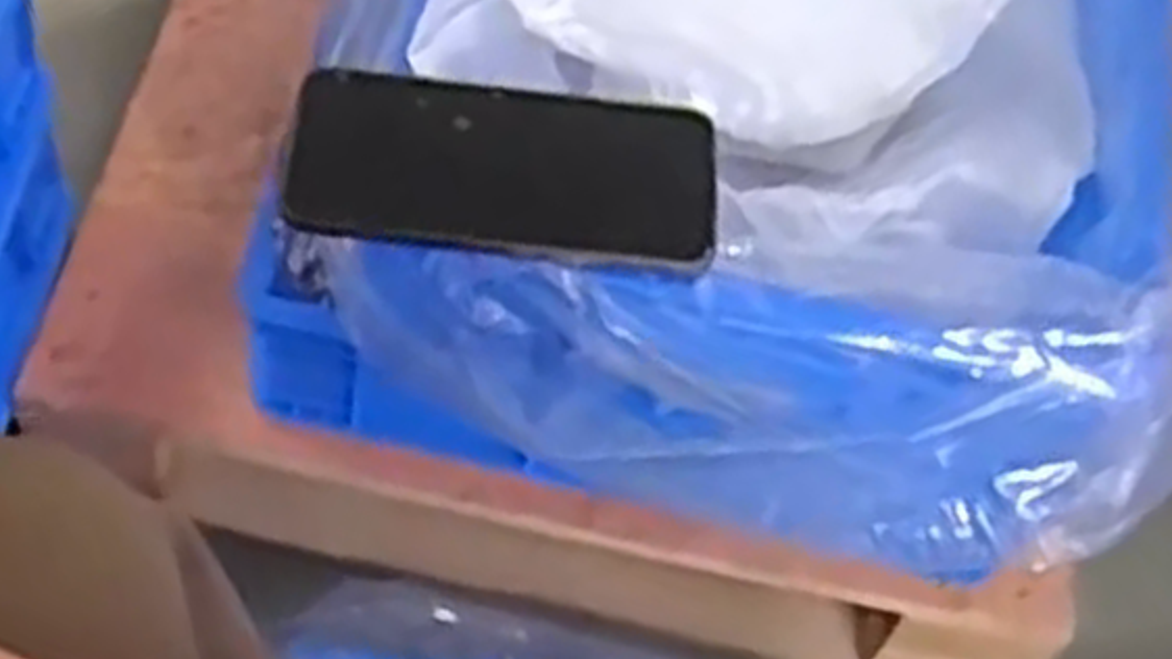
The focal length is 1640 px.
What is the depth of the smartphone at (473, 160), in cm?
62.4
